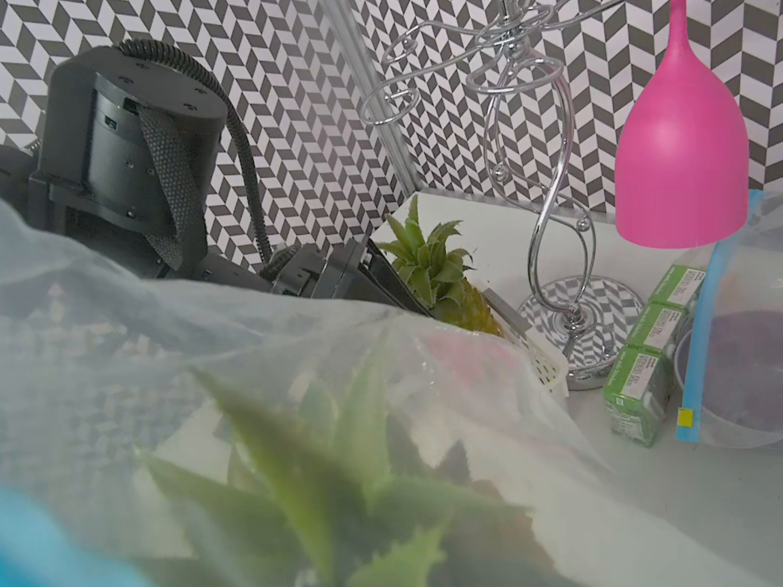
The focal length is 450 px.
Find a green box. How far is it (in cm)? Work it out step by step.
Location: (636, 393)
Edges: (621, 435), (656, 351)
Span in the image = sqrt((656 - 621)**2 + (435 - 351)**2) = 91 px
Physical span ~ 7.3 cm
Distance = focal length * physical span / span in the image = 450 * 7.3 / 91 = 36.1 cm
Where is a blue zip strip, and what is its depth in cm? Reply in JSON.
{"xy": [695, 396], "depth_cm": 35.1}
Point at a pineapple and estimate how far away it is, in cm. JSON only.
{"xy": [446, 282], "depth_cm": 45.0}
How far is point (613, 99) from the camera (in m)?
0.53
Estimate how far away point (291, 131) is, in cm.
79.0
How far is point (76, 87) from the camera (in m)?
0.21
